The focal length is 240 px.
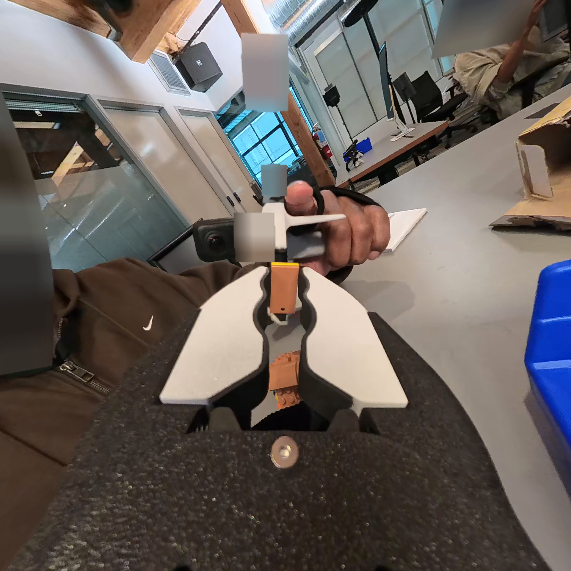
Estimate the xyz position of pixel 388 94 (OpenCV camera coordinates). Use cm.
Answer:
(81.1, -151.0, 189.0)

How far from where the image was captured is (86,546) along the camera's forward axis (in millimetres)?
38

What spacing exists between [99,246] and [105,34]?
8.041 feet

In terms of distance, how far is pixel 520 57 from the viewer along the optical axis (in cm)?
150.3

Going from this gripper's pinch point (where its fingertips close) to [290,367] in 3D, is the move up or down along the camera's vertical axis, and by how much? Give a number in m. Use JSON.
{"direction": "down", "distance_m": 0.079}

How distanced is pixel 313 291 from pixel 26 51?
9.957 feet

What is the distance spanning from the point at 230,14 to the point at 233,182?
1.775 meters

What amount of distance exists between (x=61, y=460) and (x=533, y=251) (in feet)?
1.630

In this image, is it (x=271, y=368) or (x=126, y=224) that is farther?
(x=126, y=224)

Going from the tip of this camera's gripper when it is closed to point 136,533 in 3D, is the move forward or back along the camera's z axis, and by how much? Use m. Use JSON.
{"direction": "back", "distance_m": 0.105}

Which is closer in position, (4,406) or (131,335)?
(4,406)

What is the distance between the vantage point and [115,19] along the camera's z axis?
2508mm

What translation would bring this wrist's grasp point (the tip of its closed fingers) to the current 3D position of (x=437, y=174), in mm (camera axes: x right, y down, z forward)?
(351, -248, 409)

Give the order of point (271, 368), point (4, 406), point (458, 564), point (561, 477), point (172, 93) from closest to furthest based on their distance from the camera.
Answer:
1. point (458, 564)
2. point (561, 477)
3. point (271, 368)
4. point (4, 406)
5. point (172, 93)

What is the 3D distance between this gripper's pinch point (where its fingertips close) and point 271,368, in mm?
107

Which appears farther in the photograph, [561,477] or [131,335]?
[131,335]

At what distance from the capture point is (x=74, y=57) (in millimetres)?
2083

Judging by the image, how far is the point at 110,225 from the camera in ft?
6.301

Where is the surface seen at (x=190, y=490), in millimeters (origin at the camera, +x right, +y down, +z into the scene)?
(-17, 38, 44)

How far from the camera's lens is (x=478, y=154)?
20.10 inches

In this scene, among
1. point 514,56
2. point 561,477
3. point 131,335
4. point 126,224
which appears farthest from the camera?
point 126,224

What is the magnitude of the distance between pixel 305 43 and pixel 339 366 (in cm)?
701.8

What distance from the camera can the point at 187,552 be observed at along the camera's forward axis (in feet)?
0.124

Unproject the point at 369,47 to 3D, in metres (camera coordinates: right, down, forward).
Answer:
(1.725, -4.906, 4.937)

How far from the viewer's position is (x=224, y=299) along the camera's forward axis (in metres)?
0.100

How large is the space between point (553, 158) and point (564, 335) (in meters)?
0.360

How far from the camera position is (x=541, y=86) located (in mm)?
1539
